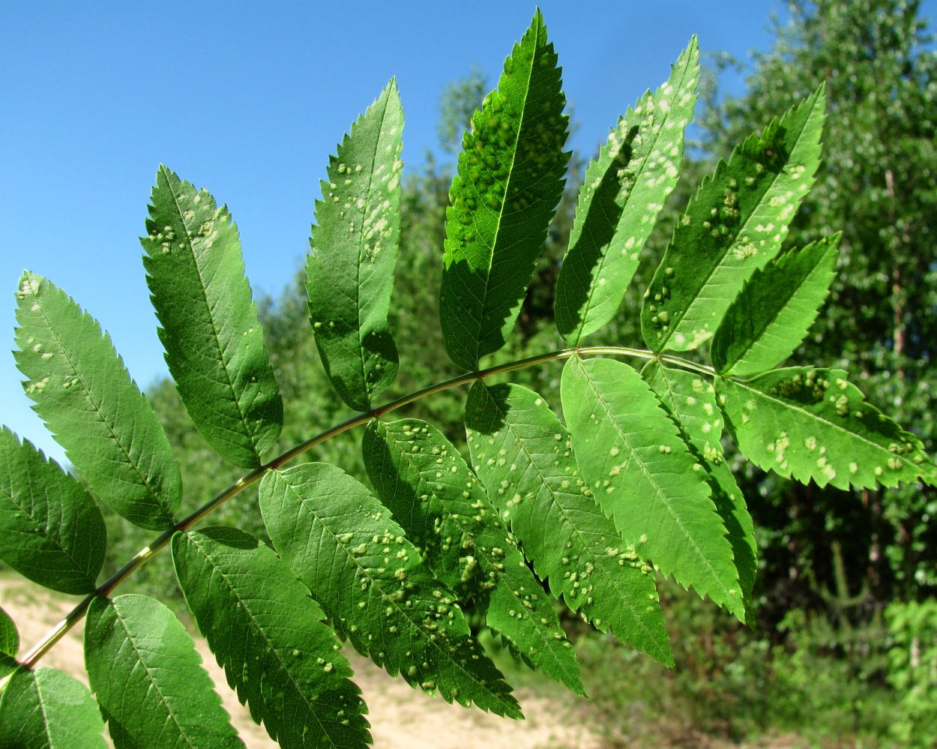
**Question:** the green leaflet @ x=504, y=199 how wide
In centimetres, please.
**Answer:** approximately 1.6 cm

**Question:** Check the length of the green leaflet @ x=504, y=199. In centimetres, please.
**Answer:** approximately 5.5 cm

**Question:** Distance, the leaf stem @ x=319, y=440 to the leaf midrib @ x=211, y=322 (centimetres)?
**Answer:** approximately 2.5 cm

